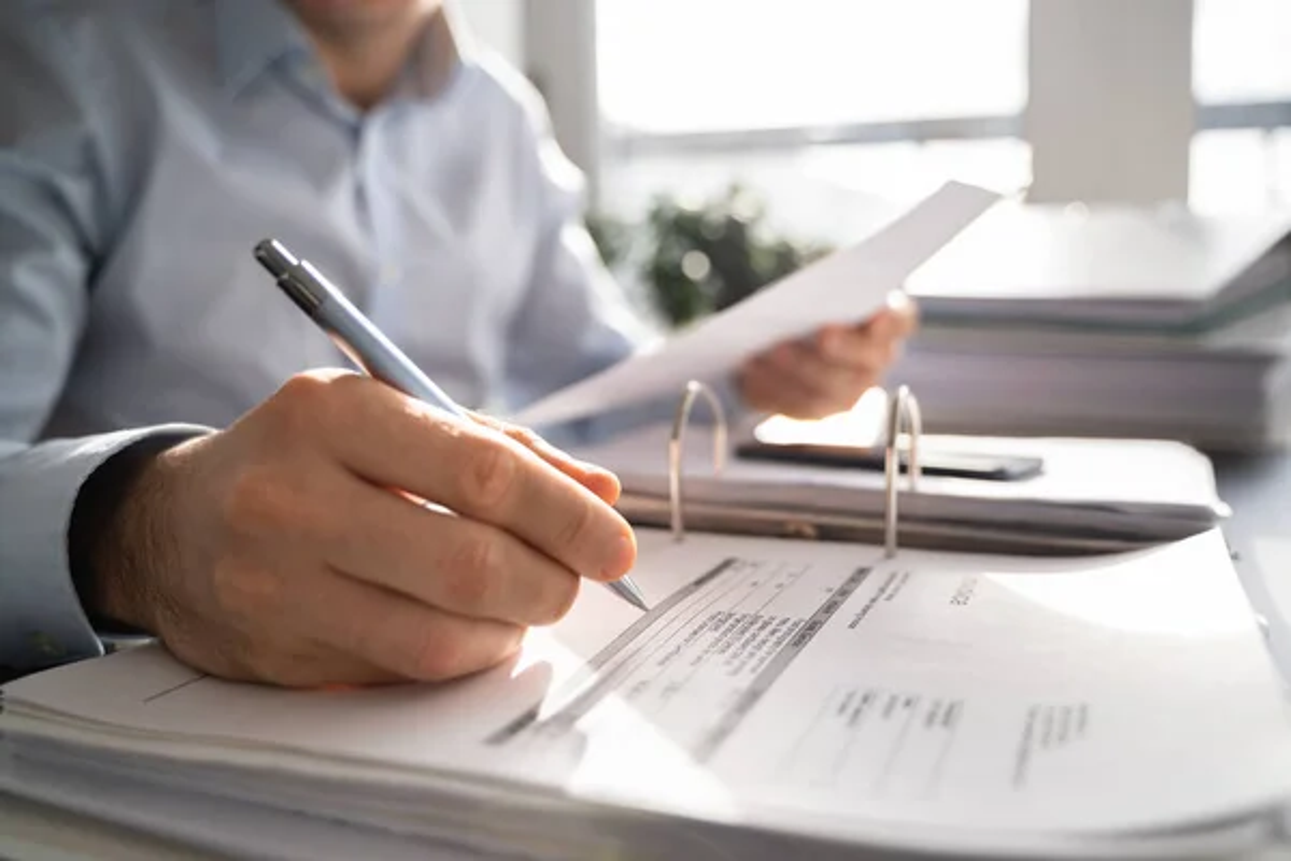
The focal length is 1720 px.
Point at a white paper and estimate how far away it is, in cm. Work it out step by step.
Pixel: (777, 313)
Edge pixels: (515, 420), (992, 201)
Size in the image = √((992 − 515)² + (420 − 201)²) = 525 px
Actual size ≈ 21.1 cm
Distance = focal length × actual size / size in the image = 1720 × 21.1 / 525 = 69.1 cm
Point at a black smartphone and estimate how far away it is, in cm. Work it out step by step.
Pixel: (876, 459)
Edge pixels: (736, 448), (1042, 468)
Size in the image = √((1042 − 736)² + (468 − 448)²) = 307 px
Actual size ≈ 11.9 cm
Distance = focal length × actual size / size in the image = 1720 × 11.9 / 307 = 66.7 cm
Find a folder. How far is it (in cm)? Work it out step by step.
Pixel: (939, 506)
Edge pixels: (584, 455), (1223, 506)
Size in the image = √((1223 − 584)² + (506 − 455)²) = 641 px
Actual size ≈ 23.6 cm
Distance = focal length × actual size / size in the image = 1720 × 23.6 / 641 = 63.3 cm
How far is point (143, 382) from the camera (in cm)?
80.2
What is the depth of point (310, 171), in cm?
84.9
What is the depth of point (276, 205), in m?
0.824
